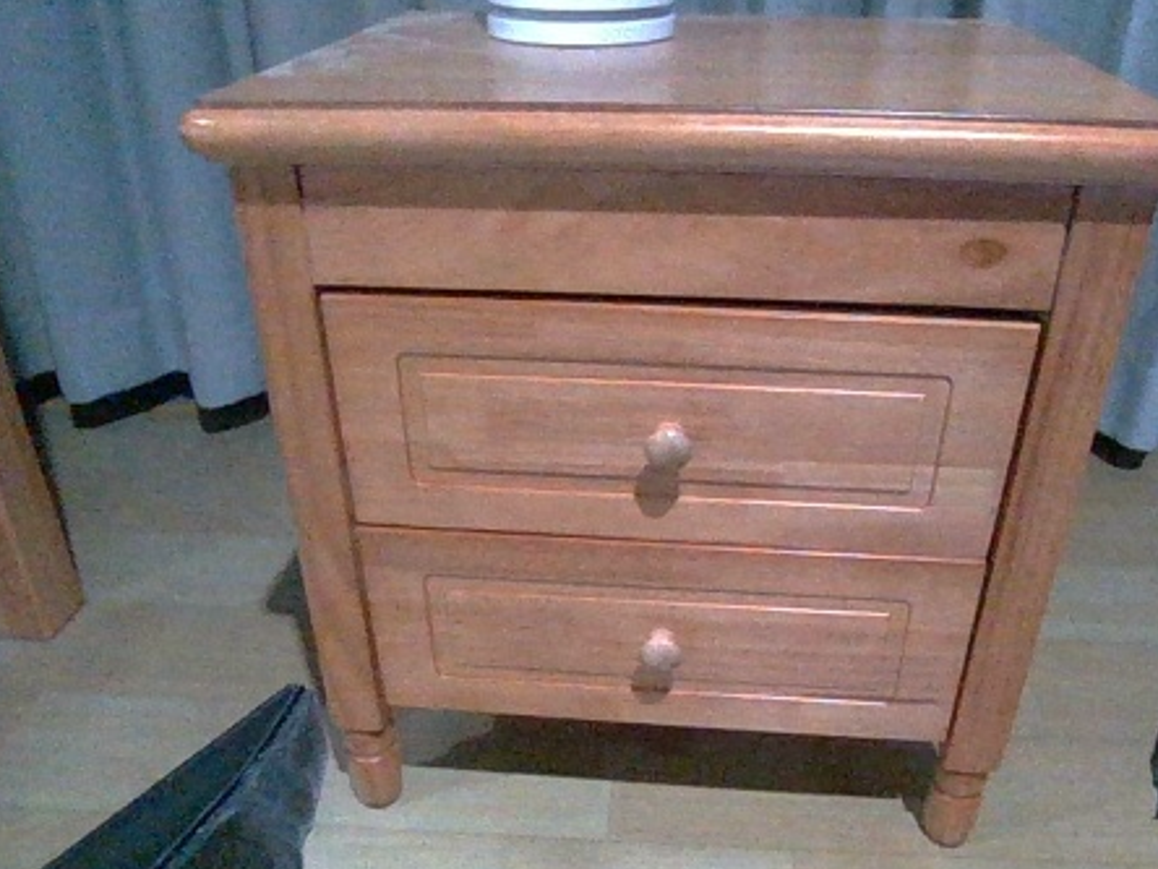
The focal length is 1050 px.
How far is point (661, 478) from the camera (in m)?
0.569
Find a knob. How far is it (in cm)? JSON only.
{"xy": [668, 447], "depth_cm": 55.4}
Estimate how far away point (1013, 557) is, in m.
0.571
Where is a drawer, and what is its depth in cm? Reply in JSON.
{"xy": [494, 622], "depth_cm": 63.0}
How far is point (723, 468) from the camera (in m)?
0.564
